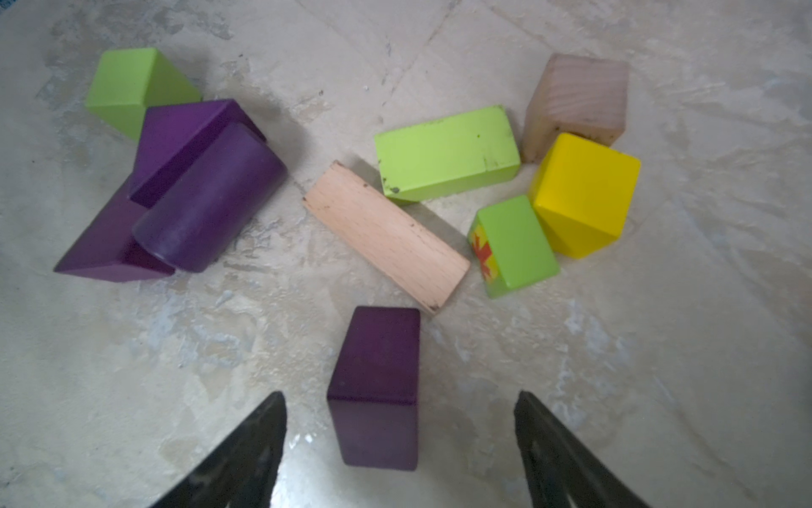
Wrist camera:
the purple cylinder at 196,219 z distance from camera (inches) = 4.6
the green block at 455,154 max extent (inches) = 2.3
width across the purple wedge-like block at 373,383 (inches) = 1.1
distance camera to the brown wooden cube at 579,99 (inches) = 4.3
sensor-to-purple wedge-like block at 373,383 distance (inches) = 3.7
